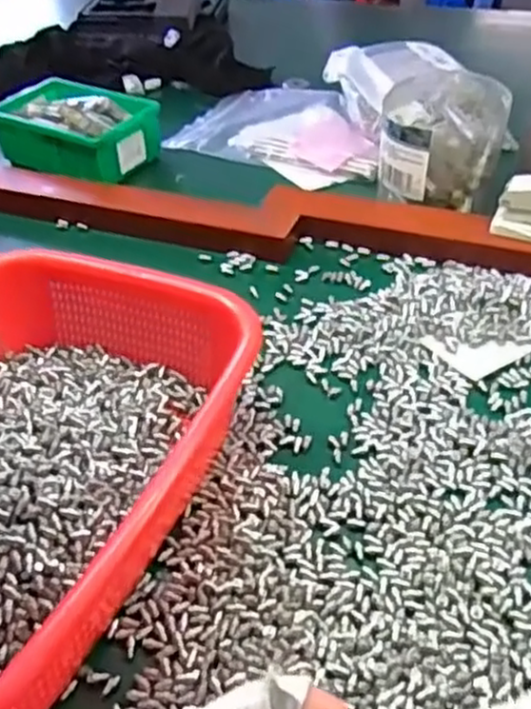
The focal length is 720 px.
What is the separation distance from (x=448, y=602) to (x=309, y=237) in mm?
341

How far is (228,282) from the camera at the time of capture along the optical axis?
57.0 centimetres

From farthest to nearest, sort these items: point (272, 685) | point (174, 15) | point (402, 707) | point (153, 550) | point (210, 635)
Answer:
point (174, 15) > point (153, 550) > point (210, 635) > point (402, 707) > point (272, 685)

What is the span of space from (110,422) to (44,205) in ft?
0.901

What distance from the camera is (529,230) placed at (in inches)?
21.37

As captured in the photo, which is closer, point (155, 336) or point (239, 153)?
point (155, 336)

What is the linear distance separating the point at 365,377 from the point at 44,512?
0.222m

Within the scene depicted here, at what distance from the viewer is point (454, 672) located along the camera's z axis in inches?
12.16

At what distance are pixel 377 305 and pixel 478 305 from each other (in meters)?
0.069

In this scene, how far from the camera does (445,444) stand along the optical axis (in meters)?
0.418

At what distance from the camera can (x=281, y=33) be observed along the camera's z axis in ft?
8.220

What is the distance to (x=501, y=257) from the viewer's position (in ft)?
1.817

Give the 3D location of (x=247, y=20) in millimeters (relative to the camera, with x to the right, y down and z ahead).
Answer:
(-58, -1087, 2412)

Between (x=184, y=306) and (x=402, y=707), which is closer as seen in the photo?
(x=402, y=707)

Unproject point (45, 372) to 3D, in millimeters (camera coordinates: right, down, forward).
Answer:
(-143, 12, 463)

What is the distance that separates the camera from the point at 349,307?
52.1cm

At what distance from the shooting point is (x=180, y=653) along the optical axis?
1.057 feet

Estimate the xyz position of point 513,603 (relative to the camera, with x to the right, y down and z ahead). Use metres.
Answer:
(0.118, 0.119, 0.337)

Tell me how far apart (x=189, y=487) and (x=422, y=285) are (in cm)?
23.7

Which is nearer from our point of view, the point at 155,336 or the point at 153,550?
the point at 153,550

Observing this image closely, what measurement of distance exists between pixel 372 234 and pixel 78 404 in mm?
285

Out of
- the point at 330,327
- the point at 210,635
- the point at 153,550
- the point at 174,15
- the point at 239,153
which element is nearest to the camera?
the point at 210,635

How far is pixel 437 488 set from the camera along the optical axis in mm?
394
